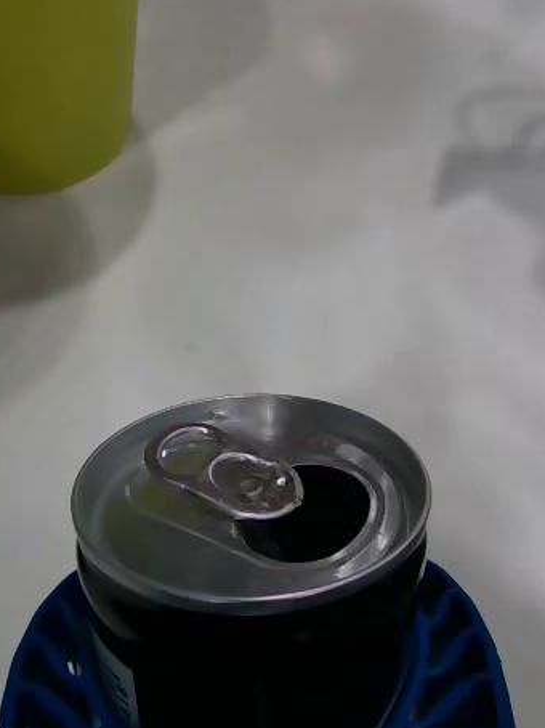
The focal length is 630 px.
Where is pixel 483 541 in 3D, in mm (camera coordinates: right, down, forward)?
(121, 102, 362)

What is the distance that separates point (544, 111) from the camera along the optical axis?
1.848ft

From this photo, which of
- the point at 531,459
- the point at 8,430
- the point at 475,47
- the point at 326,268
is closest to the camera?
the point at 8,430

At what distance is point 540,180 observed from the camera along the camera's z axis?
51.8 cm

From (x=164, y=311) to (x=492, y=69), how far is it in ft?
1.329

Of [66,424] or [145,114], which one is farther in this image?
[145,114]

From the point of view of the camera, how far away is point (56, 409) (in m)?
0.359

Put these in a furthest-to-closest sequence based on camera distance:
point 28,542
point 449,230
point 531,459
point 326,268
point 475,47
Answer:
1. point 475,47
2. point 449,230
3. point 326,268
4. point 531,459
5. point 28,542

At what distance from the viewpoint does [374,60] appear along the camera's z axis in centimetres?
55.9

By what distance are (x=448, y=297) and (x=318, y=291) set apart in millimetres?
94

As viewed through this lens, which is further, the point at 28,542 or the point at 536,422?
the point at 536,422

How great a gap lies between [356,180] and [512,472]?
0.798 feet

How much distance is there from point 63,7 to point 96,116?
0.090m

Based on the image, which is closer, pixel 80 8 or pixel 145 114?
pixel 80 8

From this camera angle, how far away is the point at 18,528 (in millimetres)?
325

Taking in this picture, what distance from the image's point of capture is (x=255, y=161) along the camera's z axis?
1.562ft

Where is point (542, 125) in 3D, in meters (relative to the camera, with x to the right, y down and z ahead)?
(0.238, -0.210, 0.553)

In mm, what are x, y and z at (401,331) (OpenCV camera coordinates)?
(86, -22, 424)

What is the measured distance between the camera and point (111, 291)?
401 mm

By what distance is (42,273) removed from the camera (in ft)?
1.312

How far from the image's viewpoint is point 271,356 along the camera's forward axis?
0.398 metres

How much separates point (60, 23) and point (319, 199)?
21.3cm

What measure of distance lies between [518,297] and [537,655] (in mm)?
237
